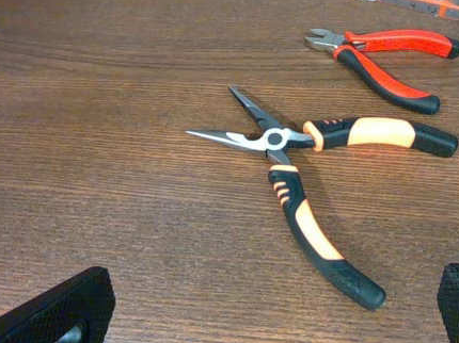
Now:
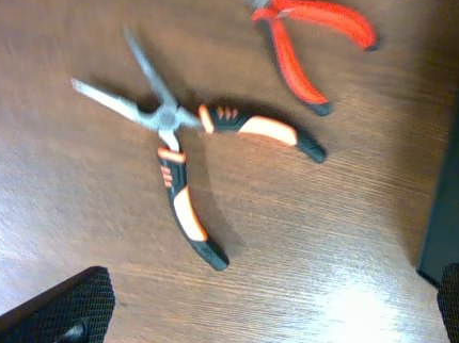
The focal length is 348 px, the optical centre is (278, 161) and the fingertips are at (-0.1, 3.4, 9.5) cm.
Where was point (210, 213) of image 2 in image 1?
[341, 240]
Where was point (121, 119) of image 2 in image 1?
[229, 158]
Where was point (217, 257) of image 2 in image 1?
[364, 285]
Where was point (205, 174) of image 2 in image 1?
[324, 197]
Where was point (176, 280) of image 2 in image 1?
out of view
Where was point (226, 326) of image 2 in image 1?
out of view
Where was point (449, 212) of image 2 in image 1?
out of view
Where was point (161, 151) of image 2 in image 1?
[272, 167]
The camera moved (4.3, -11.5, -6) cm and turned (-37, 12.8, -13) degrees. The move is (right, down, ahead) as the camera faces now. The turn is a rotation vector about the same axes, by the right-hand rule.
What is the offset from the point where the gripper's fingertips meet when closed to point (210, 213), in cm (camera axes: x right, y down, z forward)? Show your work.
Match in image 1: (341, 240)
Lens distortion: small
Corrected for the turn = (341, 240) rotated by (37, -12.8, 13) degrees = (269, 10)
Disparity in y = 10 - 213 = -203 px
Pixels from centre = 10 - 161 = -151 px
Depth = (focal length * move down - pixels from centre * move ahead) / disparity = (348 * (-11.5) - (-151) * (-6)) / (-203) = (-4002 - 906) / (-203) = -4908 / (-203) = 24.2 cm
Right of the camera = (x - centre x) * depth / focal length = (210 - 278) * 24.2 / 348 = -4.7 cm
Down from the camera = (y - centre y) * depth / focal length = (213 - 161) * 24.2 / 348 = 3.6 cm
From the fingertips = (right, down, depth) - fingertips = (-4.7, 3.6, 24.2) - (-0.1, 3.4, 9.5) = (-4.6, 0.2, 14.7) cm
Between the fingers? no
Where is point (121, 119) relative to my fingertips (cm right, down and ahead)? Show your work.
Match in image 1: (229, 158)
Lens distortion: small
Corrected for the turn = (229, 158) rotated by (37, -12.8, 13) degrees = (152, -144)
Disparity in y = -144 - 119 = -263 px
Pixels from centre = -144 - 161 = -305 px
Depth = (focal length * move down - pixels from centre * move ahead) / disparity = (348 * (-11.5) - (-305) * (-6)) / (-263) = (-4002 - 1830) / (-263) = -5832 / (-263) = 22.2 cm
Right of the camera = (x - centre x) * depth / focal length = (121 - 278) * 22.2 / 348 = -10.0 cm
Down from the camera = (y - centre y) * depth / focal length = (119 - 161) * 22.2 / 348 = -2.7 cm
From the fingertips = (right, down, depth) - fingertips = (-10.0, -2.7, 22.2) - (-0.1, 3.4, 9.5) = (-9.9, -6.1, 12.7) cm
Between the fingers? no
